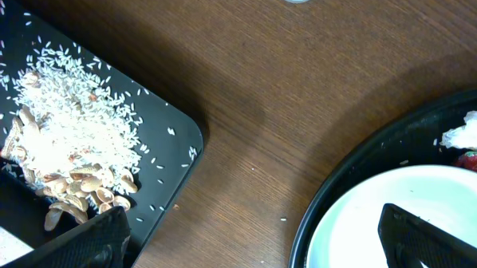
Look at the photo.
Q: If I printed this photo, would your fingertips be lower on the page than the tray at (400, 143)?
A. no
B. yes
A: B. yes
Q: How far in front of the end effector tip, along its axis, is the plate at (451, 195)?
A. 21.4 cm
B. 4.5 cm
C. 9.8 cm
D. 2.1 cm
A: C. 9.8 cm
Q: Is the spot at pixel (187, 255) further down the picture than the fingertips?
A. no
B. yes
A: B. yes
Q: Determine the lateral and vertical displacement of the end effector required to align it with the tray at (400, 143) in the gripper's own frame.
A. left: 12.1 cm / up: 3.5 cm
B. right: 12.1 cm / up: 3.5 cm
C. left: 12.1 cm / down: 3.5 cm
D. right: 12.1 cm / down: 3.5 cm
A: D. right: 12.1 cm / down: 3.5 cm
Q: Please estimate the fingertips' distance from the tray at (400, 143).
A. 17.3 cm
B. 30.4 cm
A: A. 17.3 cm
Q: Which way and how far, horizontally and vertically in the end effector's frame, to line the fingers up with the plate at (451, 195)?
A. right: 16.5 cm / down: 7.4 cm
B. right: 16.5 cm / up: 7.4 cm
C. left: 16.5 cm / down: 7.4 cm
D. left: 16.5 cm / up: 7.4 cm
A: A. right: 16.5 cm / down: 7.4 cm
